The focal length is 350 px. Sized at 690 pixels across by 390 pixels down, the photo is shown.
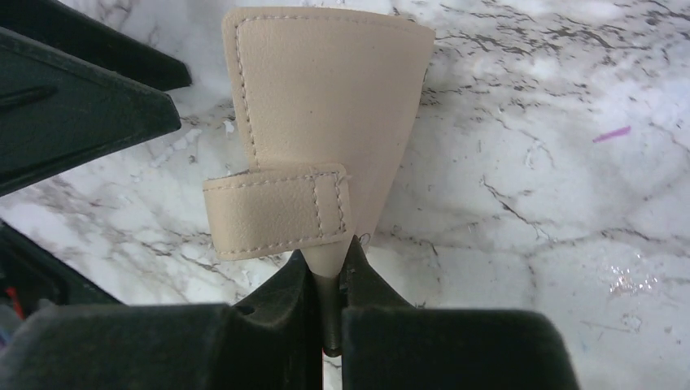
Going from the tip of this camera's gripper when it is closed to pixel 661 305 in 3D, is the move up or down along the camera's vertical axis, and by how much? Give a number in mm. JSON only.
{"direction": "down", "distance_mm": 23}

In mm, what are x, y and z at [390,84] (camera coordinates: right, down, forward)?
(13, -35, 110)

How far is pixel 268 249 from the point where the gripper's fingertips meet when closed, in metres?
0.055

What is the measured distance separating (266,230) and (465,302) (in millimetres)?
115

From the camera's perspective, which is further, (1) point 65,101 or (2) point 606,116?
(2) point 606,116

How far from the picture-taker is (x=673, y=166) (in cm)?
12.6

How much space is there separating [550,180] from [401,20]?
0.089m

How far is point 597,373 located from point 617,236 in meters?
0.063

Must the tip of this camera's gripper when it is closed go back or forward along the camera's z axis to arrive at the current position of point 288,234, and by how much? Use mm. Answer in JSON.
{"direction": "back", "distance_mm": 51}

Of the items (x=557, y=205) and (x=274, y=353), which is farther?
(x=557, y=205)

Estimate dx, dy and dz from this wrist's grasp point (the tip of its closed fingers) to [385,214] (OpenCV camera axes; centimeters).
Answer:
(2.4, -1.0, 2.6)

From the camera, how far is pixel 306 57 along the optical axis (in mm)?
96

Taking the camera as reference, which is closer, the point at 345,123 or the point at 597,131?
the point at 345,123

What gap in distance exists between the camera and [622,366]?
0.147 m

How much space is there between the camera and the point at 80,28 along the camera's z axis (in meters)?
0.175

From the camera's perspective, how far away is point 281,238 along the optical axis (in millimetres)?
97

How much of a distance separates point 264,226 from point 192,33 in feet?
0.521

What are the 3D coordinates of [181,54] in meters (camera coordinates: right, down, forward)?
(-0.098, -0.084, 0.206)

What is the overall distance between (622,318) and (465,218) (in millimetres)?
73

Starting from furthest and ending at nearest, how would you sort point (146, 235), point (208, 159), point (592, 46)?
point (146, 235)
point (208, 159)
point (592, 46)

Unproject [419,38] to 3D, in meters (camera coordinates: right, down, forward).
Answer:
(0.023, -0.050, 0.112)

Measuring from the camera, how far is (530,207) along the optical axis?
0.486 ft

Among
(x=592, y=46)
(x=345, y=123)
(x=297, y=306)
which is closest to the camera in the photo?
(x=297, y=306)

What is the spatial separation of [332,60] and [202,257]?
185 mm

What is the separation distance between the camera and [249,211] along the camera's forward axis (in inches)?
3.72

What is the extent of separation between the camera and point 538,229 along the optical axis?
14.9 centimetres

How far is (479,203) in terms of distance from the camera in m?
0.156
